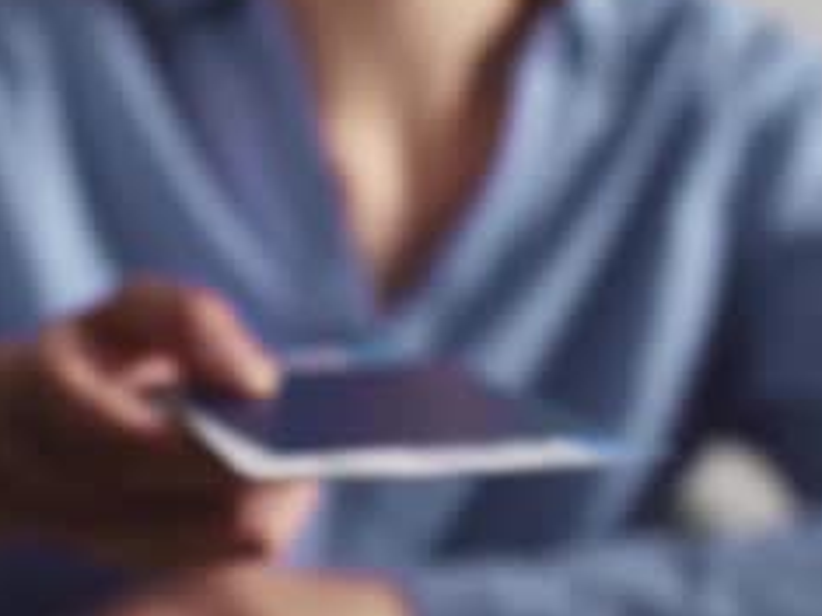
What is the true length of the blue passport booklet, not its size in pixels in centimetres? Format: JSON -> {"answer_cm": 13}
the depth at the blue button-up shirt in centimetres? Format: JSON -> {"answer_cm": 155}
